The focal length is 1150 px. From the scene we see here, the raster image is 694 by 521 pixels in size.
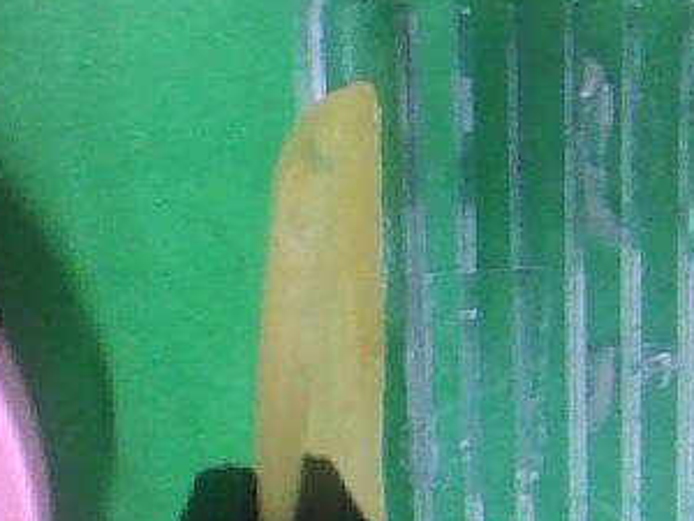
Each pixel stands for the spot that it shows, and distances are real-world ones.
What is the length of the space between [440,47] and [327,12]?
2.5 cm

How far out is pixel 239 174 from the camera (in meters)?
0.25

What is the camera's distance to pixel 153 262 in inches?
10.16

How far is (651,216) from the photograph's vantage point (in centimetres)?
24.8

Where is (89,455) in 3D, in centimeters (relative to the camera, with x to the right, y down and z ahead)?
(-6.1, 4.6, 27.1)

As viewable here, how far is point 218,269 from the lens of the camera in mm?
257

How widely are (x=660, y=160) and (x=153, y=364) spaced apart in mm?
119

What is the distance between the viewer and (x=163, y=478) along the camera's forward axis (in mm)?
270

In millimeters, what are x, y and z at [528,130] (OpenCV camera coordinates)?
(38, -27, 245)

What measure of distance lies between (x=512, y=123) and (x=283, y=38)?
0.05 meters

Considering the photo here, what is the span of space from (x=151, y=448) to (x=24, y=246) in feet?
0.18

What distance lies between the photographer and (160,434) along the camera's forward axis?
26.8 cm

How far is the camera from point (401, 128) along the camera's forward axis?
24.6cm

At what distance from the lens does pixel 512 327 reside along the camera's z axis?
0.834 ft

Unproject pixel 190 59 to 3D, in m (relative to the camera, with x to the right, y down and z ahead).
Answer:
(-0.034, -0.043, 0.247)

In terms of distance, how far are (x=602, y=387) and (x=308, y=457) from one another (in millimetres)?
151

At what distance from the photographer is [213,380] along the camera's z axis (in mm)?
264

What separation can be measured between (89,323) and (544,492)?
0.358ft
